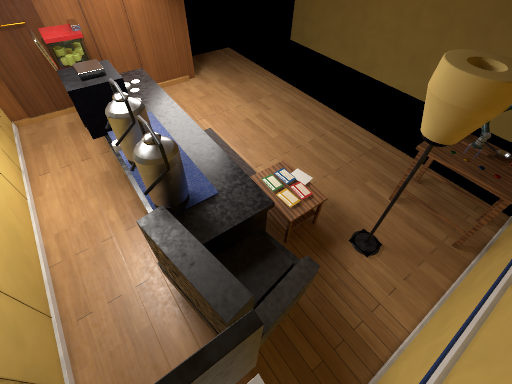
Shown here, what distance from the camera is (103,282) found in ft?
8.245

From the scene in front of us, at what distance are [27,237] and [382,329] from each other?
3.499 meters

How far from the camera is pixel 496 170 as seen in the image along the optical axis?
2.469 metres

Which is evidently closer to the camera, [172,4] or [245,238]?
[245,238]

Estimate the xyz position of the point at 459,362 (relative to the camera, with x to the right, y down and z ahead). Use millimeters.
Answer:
(949, 795, 1198)

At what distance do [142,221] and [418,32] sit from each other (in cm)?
560.3

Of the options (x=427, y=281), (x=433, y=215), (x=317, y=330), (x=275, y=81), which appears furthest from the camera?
(x=275, y=81)

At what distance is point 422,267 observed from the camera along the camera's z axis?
8.911 feet

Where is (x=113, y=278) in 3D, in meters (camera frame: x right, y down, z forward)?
(-1.410, 0.856, 2.542)

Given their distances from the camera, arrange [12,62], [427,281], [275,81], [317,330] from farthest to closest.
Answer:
[275,81] > [12,62] > [427,281] > [317,330]

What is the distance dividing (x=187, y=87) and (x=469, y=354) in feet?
17.741

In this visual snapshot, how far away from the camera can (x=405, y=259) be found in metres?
2.772

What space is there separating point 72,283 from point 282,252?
2064mm

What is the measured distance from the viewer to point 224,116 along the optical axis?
14.740 feet

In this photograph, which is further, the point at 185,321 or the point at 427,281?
the point at 427,281

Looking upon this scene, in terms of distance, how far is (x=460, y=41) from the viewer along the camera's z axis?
4.207 meters

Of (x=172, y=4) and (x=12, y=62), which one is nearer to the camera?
(x=12, y=62)

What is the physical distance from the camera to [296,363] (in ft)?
6.950

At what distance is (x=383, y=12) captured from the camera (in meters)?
4.940

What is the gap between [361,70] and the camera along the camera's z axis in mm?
5808

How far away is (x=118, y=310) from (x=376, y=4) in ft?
21.271

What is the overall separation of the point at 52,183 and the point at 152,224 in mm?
2588

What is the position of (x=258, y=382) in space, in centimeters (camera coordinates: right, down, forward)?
(1.0, 75.2, 101.5)
